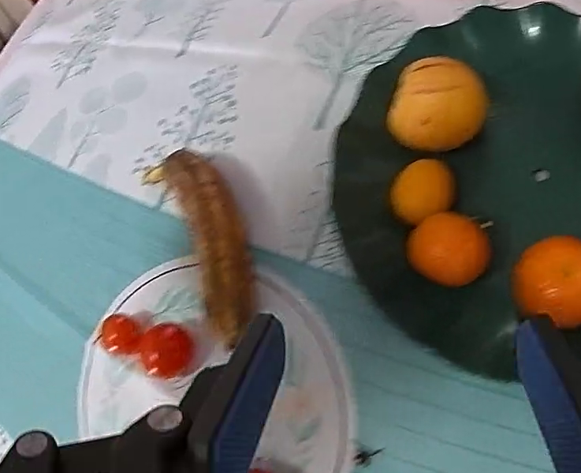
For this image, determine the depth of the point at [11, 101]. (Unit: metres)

Its depth is about 0.509m.

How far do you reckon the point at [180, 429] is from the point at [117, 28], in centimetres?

The distance is about 49.7cm.

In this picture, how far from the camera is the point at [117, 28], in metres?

Somewhere near 0.470m.

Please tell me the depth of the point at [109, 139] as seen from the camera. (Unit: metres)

Close to 0.402m.

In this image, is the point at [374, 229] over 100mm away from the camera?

Yes.

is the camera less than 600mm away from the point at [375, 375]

Yes.

